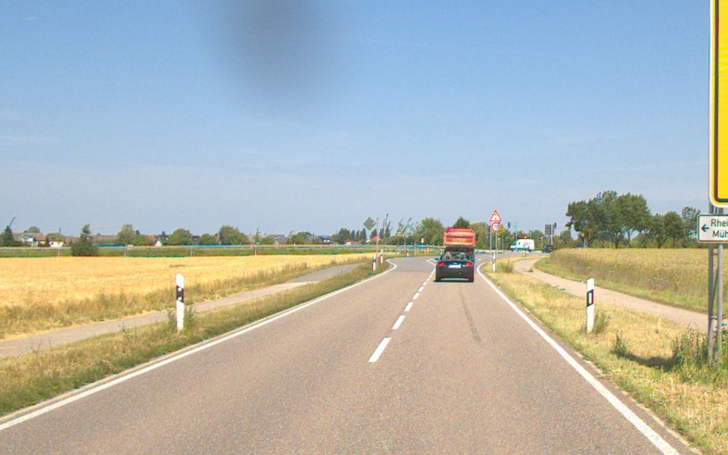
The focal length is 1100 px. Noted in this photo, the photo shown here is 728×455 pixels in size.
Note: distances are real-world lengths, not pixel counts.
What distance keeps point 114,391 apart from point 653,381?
19.7 ft

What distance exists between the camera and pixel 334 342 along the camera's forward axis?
1839cm

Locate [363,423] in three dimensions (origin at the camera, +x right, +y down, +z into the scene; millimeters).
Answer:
(-2, 1663, 9800)

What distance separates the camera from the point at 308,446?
28.2 ft

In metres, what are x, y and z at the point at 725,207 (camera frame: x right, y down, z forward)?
(4.46, -0.24, 13.26)

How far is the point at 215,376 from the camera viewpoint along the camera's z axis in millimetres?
13666

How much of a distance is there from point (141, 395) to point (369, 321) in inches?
470

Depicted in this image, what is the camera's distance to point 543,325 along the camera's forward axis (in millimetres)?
22150

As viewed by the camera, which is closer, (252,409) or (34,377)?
(252,409)

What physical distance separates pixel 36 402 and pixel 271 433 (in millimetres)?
3557

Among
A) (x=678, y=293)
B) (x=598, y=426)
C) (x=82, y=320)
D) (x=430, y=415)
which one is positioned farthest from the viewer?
(x=678, y=293)

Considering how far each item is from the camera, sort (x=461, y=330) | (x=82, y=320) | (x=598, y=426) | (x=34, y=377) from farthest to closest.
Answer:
(x=82, y=320) > (x=461, y=330) > (x=34, y=377) > (x=598, y=426)

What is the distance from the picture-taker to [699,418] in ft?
30.7

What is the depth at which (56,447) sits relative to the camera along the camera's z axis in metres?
8.94

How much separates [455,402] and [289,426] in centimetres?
214

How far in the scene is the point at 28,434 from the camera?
9.73 m

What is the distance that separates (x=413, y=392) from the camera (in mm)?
11806

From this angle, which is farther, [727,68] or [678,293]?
[678,293]

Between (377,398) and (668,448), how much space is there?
3808mm

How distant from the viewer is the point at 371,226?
7047 cm

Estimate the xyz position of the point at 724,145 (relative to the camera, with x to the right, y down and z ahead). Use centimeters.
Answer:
(432, -94, 1288)

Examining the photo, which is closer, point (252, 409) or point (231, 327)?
point (252, 409)

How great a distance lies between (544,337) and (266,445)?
11121 mm
